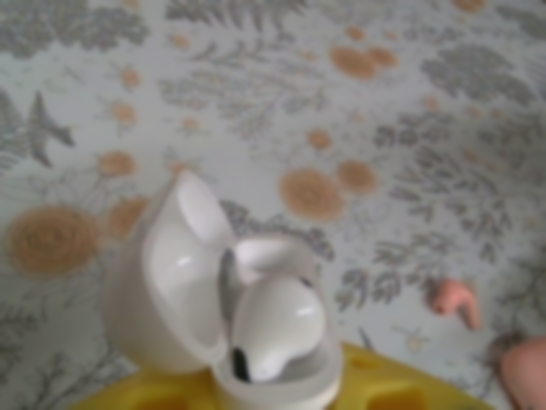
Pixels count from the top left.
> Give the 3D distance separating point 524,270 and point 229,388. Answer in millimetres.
Just about 283 mm.
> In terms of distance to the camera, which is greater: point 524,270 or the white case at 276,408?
Point 524,270, by depth.
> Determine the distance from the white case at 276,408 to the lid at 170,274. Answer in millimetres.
It's about 25 mm.
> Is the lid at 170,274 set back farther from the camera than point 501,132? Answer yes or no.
No
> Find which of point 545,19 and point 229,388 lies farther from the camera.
Point 545,19 is deeper.
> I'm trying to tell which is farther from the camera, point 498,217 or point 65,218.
That would be point 498,217.
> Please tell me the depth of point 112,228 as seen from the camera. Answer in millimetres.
Close to 215 mm.
